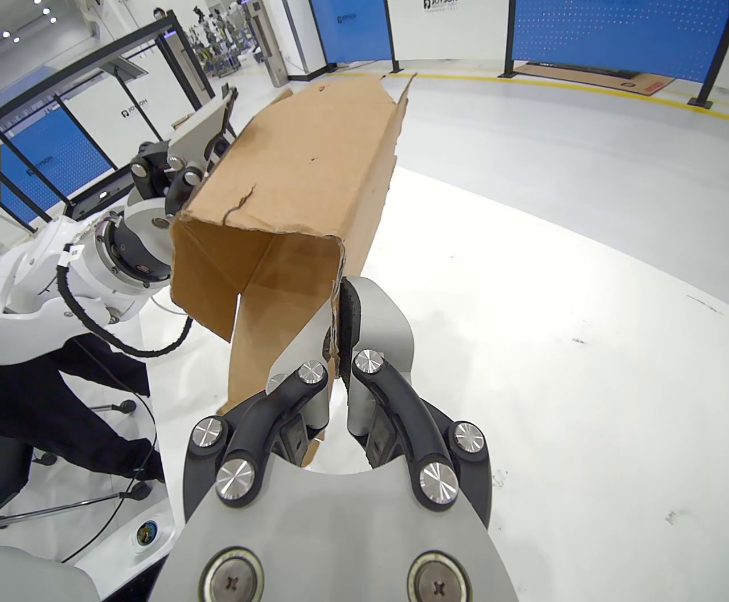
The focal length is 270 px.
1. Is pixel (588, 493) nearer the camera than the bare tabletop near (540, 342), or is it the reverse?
Pixel (588, 493)
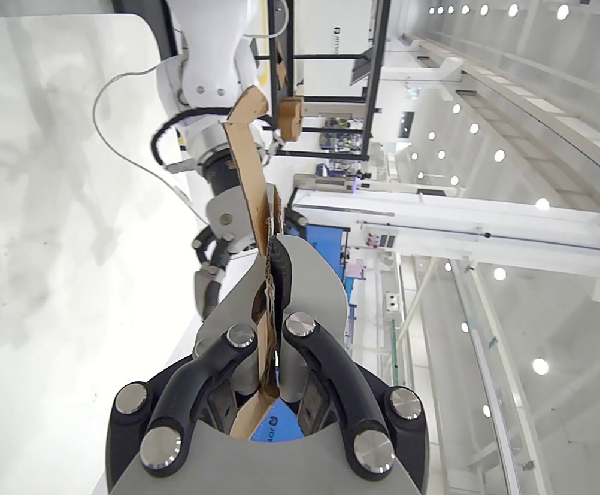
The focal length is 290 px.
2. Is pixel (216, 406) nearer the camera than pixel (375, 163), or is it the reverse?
Pixel (216, 406)
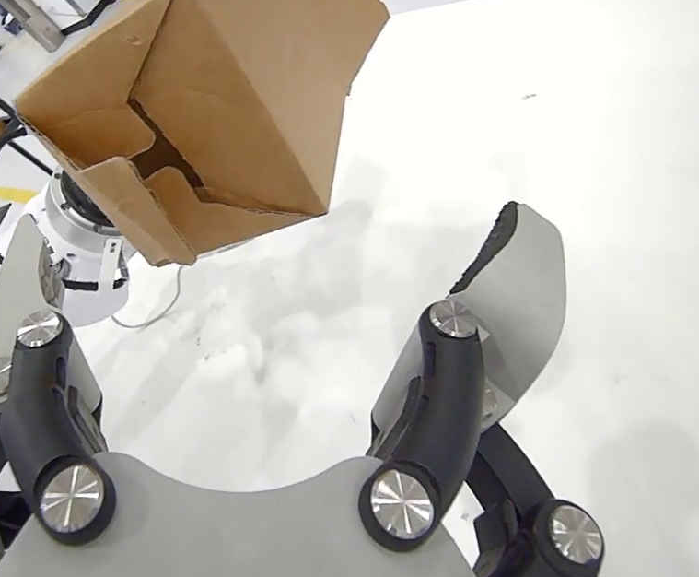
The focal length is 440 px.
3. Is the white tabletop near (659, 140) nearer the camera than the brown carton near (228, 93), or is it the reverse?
The brown carton
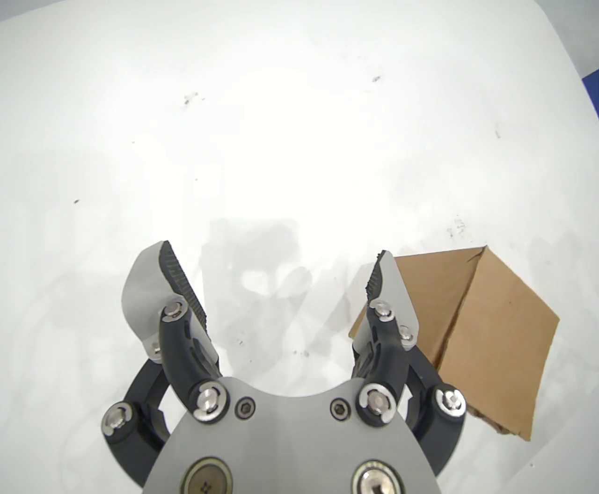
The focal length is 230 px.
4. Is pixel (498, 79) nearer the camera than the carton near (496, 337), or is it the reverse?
The carton near (496, 337)
